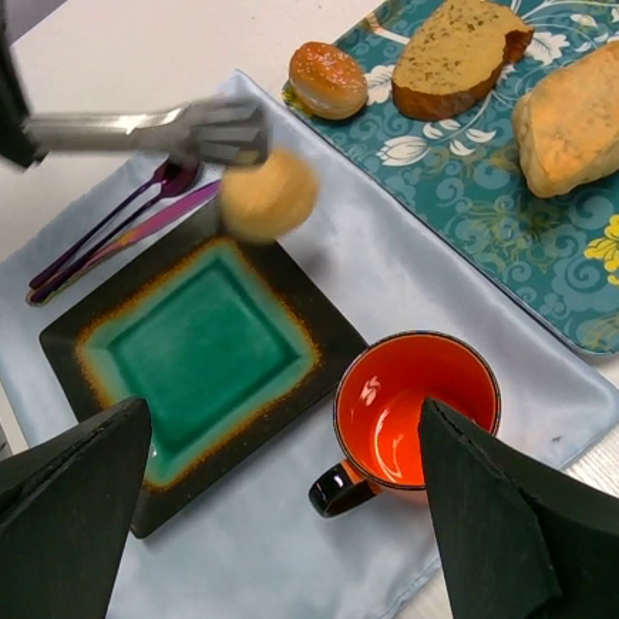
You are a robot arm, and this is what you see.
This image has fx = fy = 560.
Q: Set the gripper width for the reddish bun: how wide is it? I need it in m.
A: 0.068 m.
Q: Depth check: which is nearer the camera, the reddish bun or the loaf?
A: The loaf.
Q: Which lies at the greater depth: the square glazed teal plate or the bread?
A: The square glazed teal plate.
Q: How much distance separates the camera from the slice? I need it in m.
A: 0.456 m.
